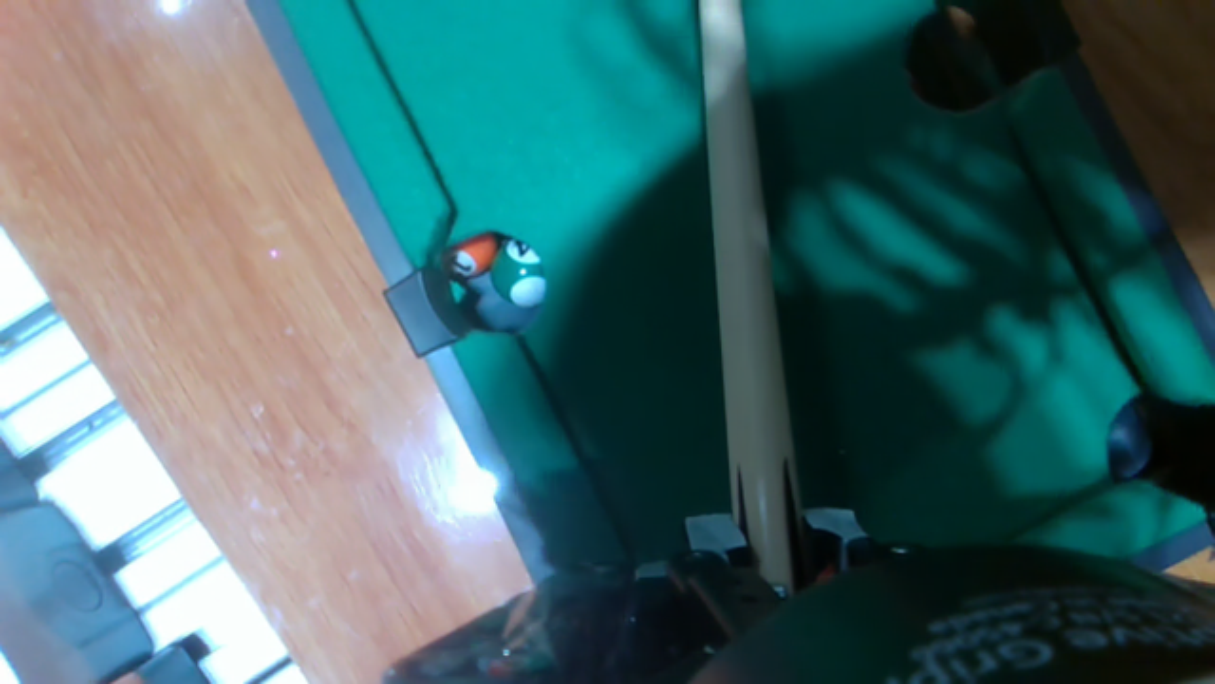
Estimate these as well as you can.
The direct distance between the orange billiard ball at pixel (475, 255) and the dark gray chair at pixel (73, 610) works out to 0.186 m.
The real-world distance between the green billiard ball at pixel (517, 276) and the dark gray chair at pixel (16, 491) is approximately 0.201 m.
